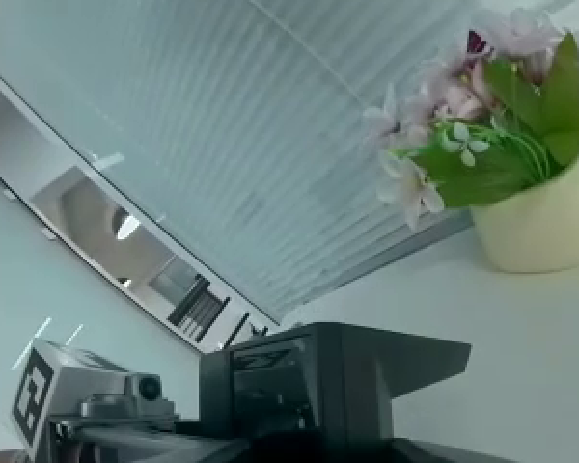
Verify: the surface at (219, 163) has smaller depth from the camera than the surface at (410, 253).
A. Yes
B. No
B. No
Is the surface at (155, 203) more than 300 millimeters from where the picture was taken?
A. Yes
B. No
A. Yes
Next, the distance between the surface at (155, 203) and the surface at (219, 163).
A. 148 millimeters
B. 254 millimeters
B. 254 millimeters
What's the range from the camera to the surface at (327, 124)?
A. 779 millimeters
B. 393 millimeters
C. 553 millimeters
B. 393 millimeters
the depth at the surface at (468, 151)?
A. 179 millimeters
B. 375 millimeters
A. 179 millimeters
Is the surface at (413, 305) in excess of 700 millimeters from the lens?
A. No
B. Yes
A. No
